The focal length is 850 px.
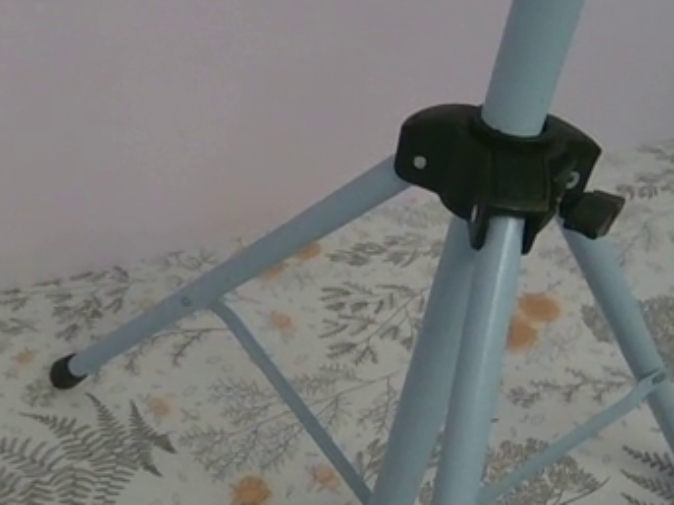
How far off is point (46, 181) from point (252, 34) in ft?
0.543

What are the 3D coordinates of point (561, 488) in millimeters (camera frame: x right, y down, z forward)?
(124, 135, 515)

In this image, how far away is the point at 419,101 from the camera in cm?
67.7

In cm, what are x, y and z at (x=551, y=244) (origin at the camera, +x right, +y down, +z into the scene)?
(16.3, -0.5, 71.4)

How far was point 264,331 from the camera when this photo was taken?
58.1 centimetres

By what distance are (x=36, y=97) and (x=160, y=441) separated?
0.221m

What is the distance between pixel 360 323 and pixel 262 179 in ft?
0.428

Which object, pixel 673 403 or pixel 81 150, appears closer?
pixel 673 403

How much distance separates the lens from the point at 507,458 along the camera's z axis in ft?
1.727

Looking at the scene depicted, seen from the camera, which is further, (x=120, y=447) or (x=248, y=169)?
(x=248, y=169)

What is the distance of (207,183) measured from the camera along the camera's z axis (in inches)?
24.09

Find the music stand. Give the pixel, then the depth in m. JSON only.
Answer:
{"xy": [480, 323], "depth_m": 0.270}

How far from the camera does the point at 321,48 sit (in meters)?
0.594

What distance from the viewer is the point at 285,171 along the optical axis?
648 millimetres

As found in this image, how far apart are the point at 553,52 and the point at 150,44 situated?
32.1cm

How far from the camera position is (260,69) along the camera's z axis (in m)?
0.579

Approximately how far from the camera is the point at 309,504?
47.3 cm

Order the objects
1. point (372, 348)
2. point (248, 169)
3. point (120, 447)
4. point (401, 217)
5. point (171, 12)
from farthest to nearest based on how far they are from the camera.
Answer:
point (401, 217)
point (248, 169)
point (372, 348)
point (171, 12)
point (120, 447)
